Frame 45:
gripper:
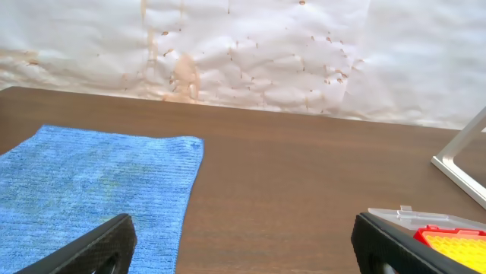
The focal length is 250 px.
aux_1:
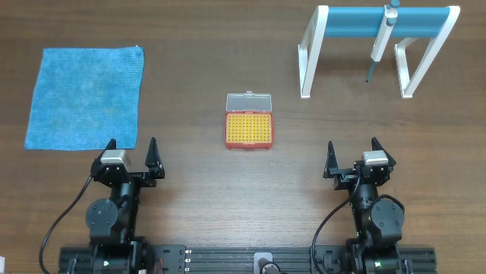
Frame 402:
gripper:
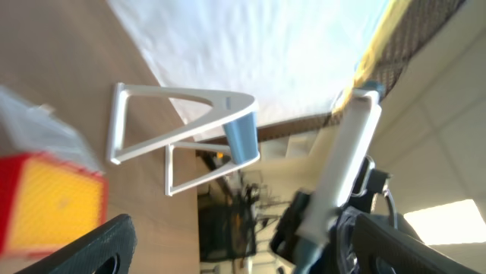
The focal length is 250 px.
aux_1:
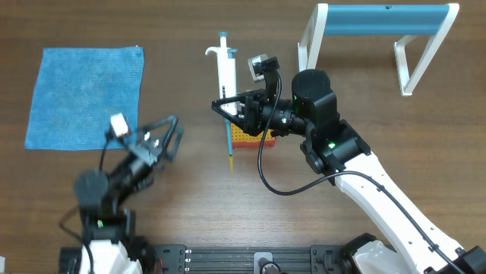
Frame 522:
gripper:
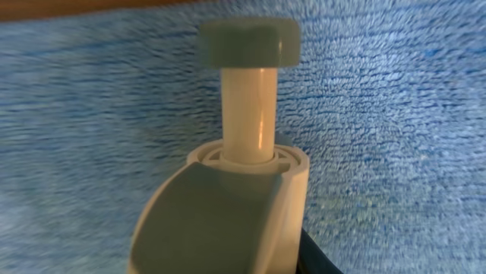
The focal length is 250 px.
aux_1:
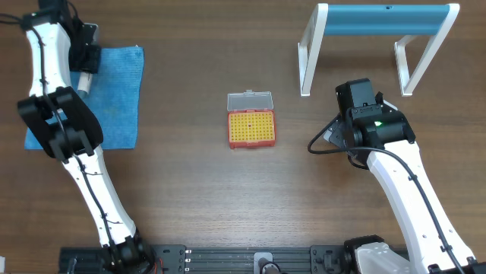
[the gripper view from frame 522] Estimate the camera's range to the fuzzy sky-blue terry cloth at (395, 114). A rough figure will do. 10 centimeters
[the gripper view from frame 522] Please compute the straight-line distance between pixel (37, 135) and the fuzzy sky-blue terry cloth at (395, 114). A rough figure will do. 17 centimeters
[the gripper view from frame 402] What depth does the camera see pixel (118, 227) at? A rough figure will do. 9 centimeters
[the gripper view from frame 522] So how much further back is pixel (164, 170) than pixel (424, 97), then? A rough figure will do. 2 centimeters
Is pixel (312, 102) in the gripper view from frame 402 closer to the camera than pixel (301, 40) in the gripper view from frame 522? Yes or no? no
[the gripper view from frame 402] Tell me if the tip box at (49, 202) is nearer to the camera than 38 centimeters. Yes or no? yes
